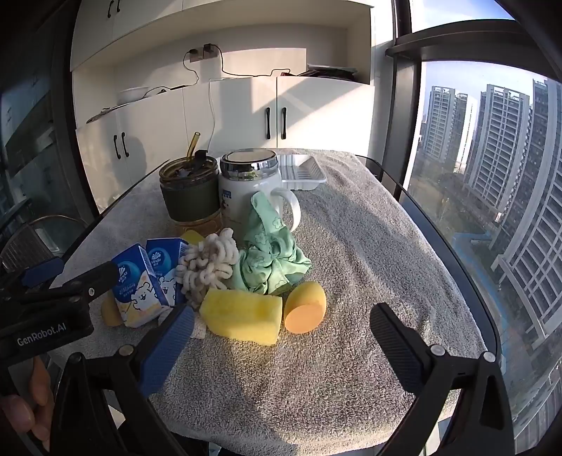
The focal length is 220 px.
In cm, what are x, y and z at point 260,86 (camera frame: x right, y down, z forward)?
(-8.2, -59.2, 65.4)

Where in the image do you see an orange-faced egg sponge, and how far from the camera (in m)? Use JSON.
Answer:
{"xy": [305, 312], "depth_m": 0.185}

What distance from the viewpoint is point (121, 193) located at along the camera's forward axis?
93.2cm

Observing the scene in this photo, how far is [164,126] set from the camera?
73.5 centimetres

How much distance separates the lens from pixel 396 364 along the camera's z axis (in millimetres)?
74

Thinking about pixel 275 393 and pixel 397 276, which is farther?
pixel 397 276

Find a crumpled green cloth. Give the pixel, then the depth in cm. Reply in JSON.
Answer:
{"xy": [269, 260], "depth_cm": 21.1}

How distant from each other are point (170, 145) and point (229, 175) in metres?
0.776

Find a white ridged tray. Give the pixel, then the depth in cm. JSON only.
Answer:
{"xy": [302, 172], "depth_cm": 52.2}

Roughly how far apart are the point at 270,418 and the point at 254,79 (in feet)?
3.008

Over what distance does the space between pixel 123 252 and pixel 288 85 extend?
0.789 m

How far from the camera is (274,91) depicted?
667mm

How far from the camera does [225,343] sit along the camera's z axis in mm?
189

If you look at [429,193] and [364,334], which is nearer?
[364,334]

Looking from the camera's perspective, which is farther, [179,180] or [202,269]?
[179,180]

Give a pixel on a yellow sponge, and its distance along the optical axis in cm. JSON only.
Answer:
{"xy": [242, 315], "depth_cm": 15.7}

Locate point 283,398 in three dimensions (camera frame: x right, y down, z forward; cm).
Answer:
(0.1, 13.2, 14.8)

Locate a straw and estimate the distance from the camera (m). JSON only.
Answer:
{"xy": [193, 145], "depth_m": 0.248}

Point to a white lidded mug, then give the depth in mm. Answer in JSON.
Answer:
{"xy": [249, 188], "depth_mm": 250}

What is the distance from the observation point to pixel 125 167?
2.744 feet

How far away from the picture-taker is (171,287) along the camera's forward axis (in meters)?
0.201

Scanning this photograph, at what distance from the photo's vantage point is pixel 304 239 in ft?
1.038

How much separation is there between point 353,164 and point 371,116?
31.7 cm
